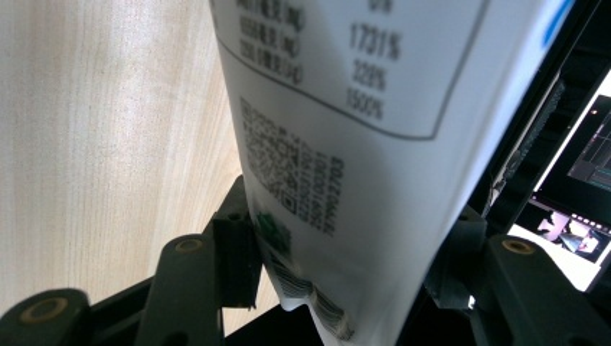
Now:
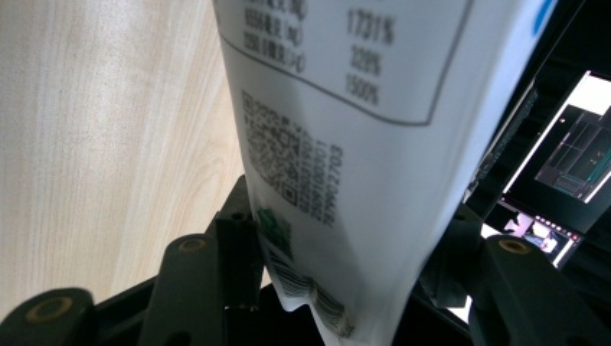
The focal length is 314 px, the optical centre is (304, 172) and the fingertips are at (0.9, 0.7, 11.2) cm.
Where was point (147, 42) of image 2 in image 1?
[169, 55]
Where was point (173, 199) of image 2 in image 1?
[199, 209]
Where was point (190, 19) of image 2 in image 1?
[209, 30]
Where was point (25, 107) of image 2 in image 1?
[58, 124]
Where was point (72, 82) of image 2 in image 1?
[101, 98]
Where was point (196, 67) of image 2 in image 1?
[216, 76]
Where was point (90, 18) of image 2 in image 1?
[115, 34]
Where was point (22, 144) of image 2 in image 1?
[56, 160]
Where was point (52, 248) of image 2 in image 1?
[86, 261]
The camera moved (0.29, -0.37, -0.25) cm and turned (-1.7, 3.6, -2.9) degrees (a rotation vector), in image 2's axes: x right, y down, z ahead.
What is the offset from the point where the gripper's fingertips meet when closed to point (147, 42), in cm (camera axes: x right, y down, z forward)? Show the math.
Same point in image 1: (169, 55)
Lens distortion: small
With the camera's turn undone = (169, 55) rotated by (1.7, -3.6, 2.9) degrees = (150, 33)
Disparity in y = 33 - 42 = -9 px, too small to triangulate
Depth ~ 16.8 cm
Right of the camera = (x - centre x) * depth / focal length = (147 - 304) * 16.8 / 314 = -8.4 cm
Down from the camera = (y - centre y) * depth / focal length = (42 - 172) * 16.8 / 314 = -7.0 cm
Offset = (right, down, depth) - fingertips = (-8.4, -7.0, 16.8) - (0.9, 0.7, 11.2) = (-9.3, -7.7, 5.6) cm
Between the fingers? no
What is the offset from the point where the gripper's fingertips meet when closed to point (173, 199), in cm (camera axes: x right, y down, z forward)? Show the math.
Same point in image 1: (199, 209)
Lens distortion: small
With the camera's turn undone = (199, 209) rotated by (1.7, -3.6, 2.9) degrees = (175, 194)
Disparity in y = 194 - 199 = -5 px, too small to triangulate
Depth ~ 24.0 cm
Right of the camera = (x - centre x) * depth / focal length = (173 - 304) * 24.0 / 314 = -10.0 cm
Down from the camera = (y - centre y) * depth / focal length = (199 - 172) * 24.0 / 314 = 2.1 cm
Offset = (right, down, depth) - fingertips = (-10.0, 2.1, 24.0) - (0.9, 0.7, 11.2) = (-10.9, 1.4, 12.8) cm
Between the fingers? no
